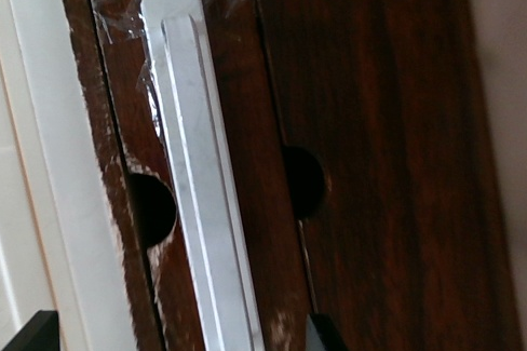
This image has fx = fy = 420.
tool-frame move to the white bar handle seen at 202,191:
0.9cm right, 3.2cm up, 4.4cm forward
